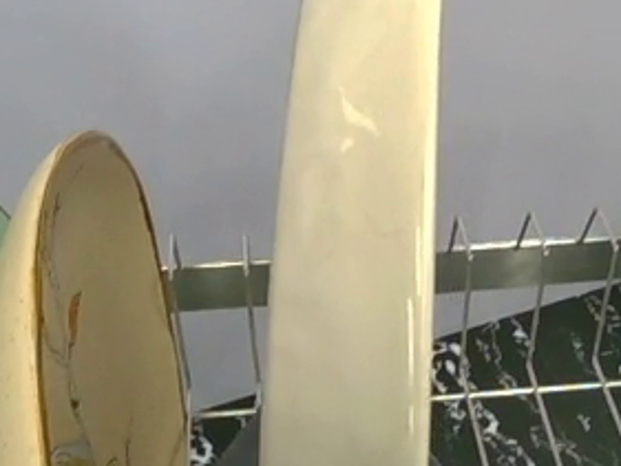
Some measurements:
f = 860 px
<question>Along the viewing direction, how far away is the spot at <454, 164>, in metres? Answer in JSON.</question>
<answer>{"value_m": 0.646}</answer>
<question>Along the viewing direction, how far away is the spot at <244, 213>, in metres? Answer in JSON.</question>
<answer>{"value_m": 0.603}</answer>
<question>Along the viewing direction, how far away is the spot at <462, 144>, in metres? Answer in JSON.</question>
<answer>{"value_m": 0.635}</answer>
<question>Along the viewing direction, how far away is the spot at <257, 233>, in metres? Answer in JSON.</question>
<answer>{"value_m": 0.620}</answer>
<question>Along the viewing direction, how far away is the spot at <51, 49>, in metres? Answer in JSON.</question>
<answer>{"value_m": 0.473}</answer>
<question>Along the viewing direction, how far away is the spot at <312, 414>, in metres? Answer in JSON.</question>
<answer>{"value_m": 0.073}</answer>
